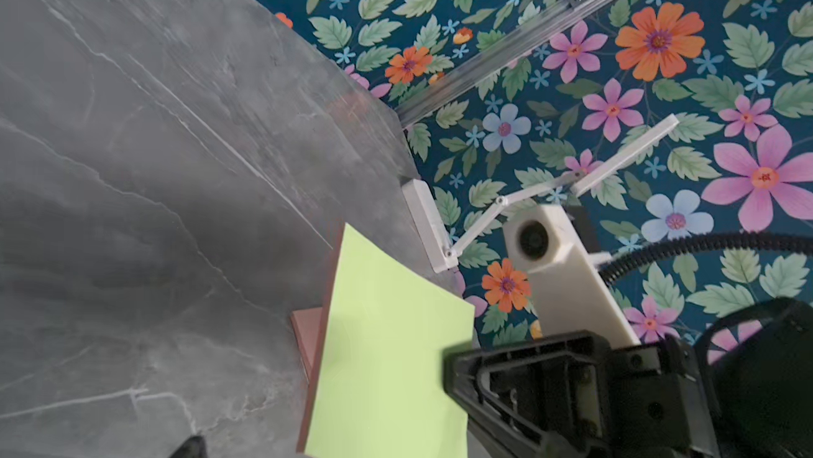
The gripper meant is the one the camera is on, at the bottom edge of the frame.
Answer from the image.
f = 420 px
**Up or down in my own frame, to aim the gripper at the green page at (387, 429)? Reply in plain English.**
It's down in the gripper's frame.

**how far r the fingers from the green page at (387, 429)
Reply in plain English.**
That's about 5.6 cm.

